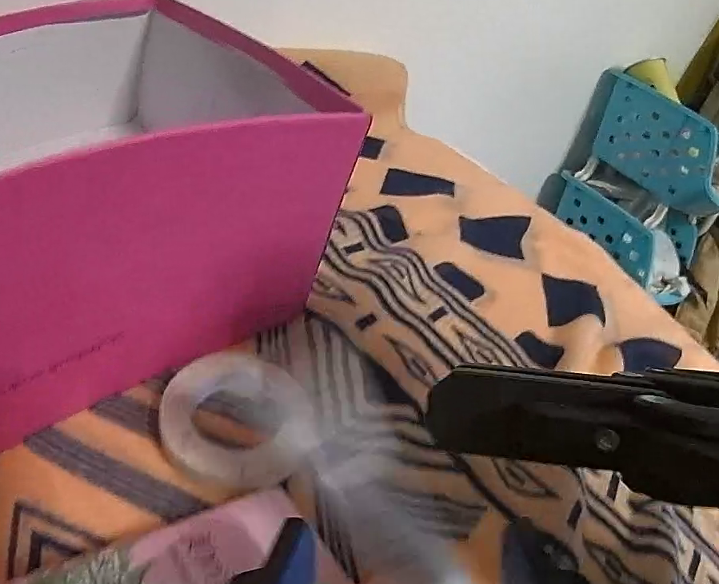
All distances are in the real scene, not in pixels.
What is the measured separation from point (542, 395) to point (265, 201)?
0.121 m

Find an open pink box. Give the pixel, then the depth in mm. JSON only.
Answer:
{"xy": [32, 273], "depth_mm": 120}

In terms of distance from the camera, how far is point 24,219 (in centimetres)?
10.8

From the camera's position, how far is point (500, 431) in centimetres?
8.7

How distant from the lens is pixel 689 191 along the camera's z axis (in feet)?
2.144

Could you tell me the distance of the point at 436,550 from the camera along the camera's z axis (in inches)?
5.99

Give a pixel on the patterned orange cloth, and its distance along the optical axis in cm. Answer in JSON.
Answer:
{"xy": [568, 289], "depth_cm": 33.1}

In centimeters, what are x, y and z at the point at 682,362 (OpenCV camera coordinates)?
(22.9, 4.0, 29.5)

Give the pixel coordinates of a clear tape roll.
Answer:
(232, 425)

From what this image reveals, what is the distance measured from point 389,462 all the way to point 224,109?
7.79 inches

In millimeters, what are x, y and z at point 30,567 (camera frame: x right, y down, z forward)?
(-112, 81, 116)

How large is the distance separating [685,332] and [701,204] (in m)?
0.476

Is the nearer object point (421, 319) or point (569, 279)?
point (421, 319)

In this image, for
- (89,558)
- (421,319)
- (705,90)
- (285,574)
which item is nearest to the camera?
(285,574)

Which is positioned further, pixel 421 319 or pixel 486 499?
pixel 421 319

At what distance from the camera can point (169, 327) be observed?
178 mm

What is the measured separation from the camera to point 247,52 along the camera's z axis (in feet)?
0.730

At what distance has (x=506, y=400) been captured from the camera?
87 millimetres

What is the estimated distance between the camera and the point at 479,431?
8.9 centimetres

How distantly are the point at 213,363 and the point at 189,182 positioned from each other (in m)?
0.080
